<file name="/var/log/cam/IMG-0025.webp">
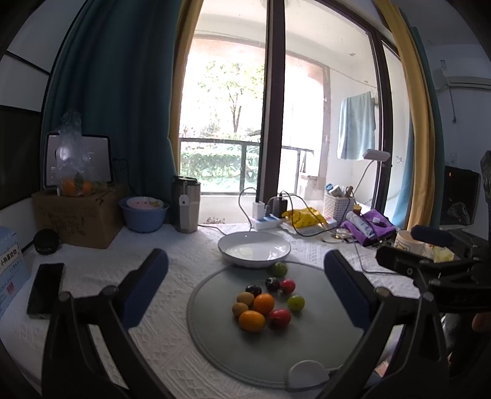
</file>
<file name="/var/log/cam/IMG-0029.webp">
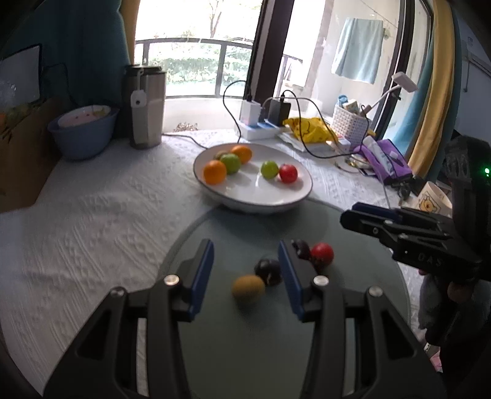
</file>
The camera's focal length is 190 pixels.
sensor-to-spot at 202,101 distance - 65 inches.
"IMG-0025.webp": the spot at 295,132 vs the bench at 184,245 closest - The bench at 184,245.
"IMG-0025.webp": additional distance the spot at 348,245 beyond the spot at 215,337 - 12 inches.
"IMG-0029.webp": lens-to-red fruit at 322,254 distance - 7 inches.
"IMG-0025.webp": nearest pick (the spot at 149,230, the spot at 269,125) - The spot at 149,230.
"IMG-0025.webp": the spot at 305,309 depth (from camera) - 10 inches.
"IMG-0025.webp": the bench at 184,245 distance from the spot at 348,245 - 19 inches.
